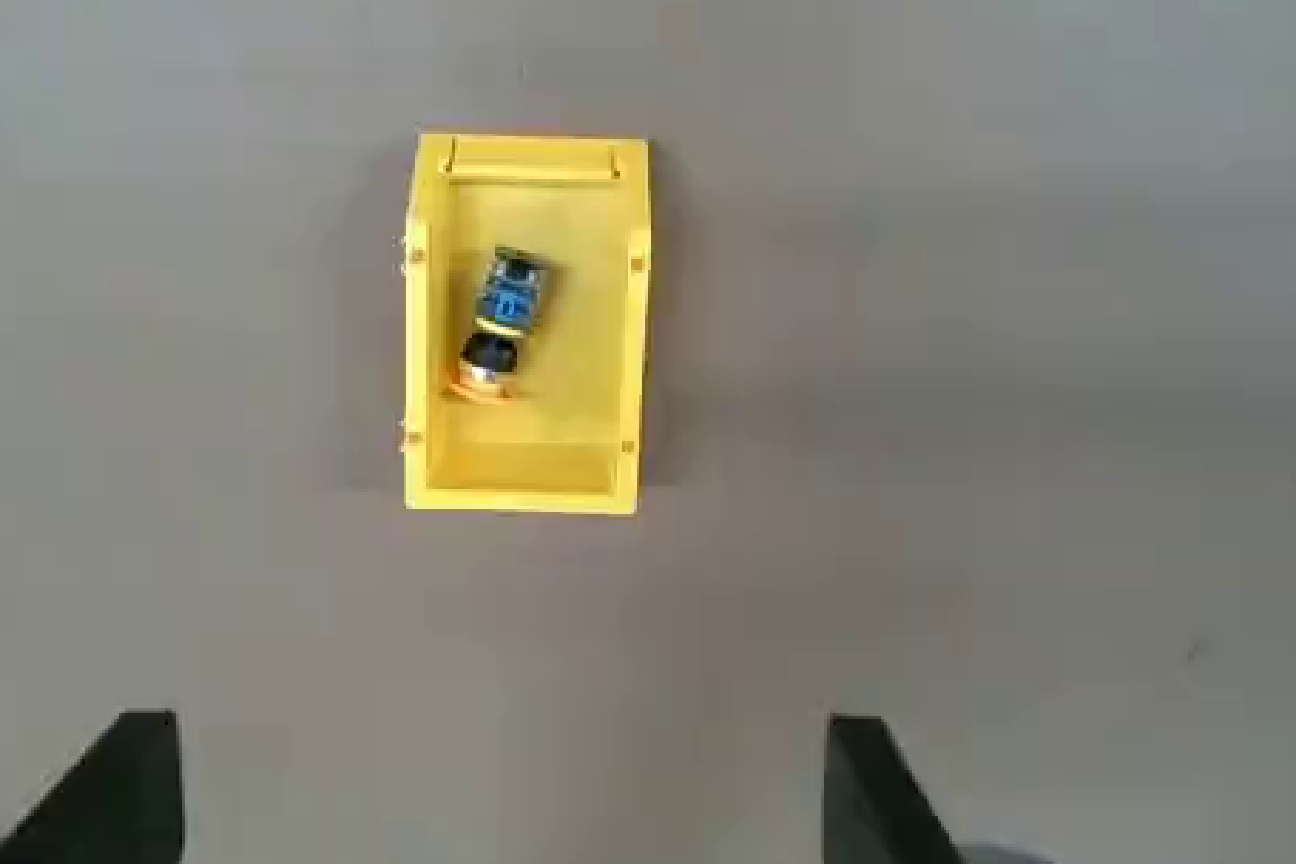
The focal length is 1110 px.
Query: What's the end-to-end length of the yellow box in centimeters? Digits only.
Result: 18.9
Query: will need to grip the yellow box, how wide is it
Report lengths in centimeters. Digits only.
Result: 11.7
